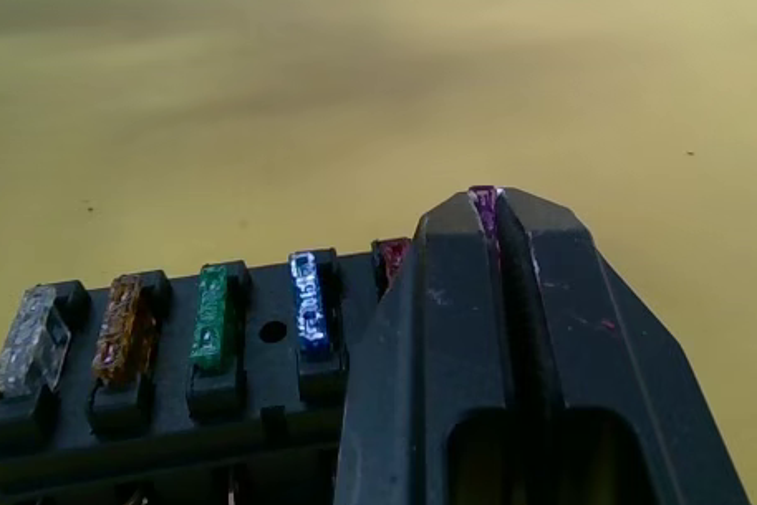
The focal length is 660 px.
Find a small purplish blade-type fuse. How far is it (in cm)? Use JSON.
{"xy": [33, 353], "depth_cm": 10.7}
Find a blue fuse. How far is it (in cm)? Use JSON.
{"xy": [313, 331], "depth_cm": 10.9}
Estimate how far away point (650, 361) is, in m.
0.063
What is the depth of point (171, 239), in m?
0.164
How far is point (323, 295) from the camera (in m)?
0.118
